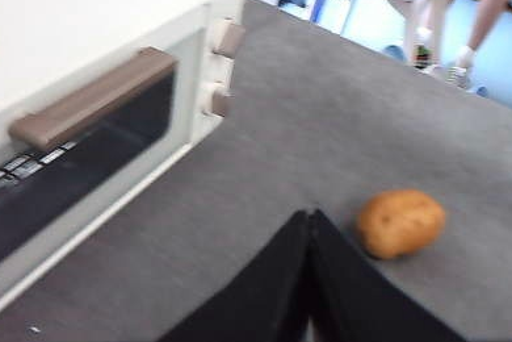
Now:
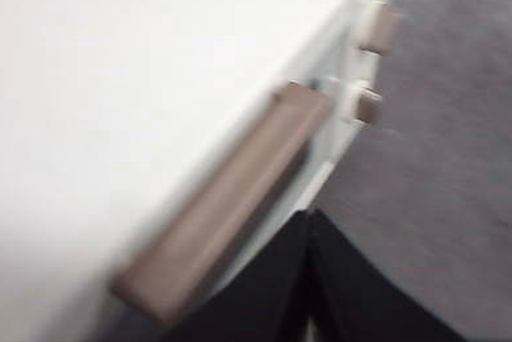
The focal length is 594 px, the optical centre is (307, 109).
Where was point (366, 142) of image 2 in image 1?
[224, 142]
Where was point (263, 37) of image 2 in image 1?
[136, 16]
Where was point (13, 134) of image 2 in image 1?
out of view
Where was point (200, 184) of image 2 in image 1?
[78, 87]
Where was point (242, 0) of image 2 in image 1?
out of view
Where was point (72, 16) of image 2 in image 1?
out of view
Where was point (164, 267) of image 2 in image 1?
[47, 121]
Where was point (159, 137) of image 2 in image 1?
[54, 55]
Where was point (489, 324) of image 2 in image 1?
hidden
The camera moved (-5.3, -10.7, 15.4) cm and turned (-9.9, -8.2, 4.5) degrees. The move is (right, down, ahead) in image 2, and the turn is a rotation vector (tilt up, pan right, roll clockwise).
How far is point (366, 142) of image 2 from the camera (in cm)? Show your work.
In image 1: (224, 142)
Lens distortion: small
With the camera's turn undone = (224, 142) rotated by (9.9, 8.2, -4.5) degrees = (308, 42)
Disparity in y = 42 - 142 = -100 px
Pixels from centre = 42 - 109 = -67 px
Depth = (focal length * move down - pixels from centre * move ahead) / disparity = (594 * (-10.7) - (-67) * 15.4) / (-100) = (-6355.8 - (-1031.8)) / (-100) = -5324 / (-100) = 53.2 cm
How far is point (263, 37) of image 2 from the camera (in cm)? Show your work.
In image 1: (136, 16)
Lens distortion: small
With the camera's turn undone = (136, 16) rotated by (9.9, 8.2, -4.5) degrees = (209, -78)
Disparity in y = -78 - 37 = -115 px
Pixels from centre = -78 - 109 = -187 px
Depth = (focal length * move down - pixels from centre * move ahead) / disparity = (594 * (-10.7) - (-187) * 15.4) / (-115) = (-6355.8 - (-2879.8)) / (-115) = -3476 / (-115) = 30.2 cm
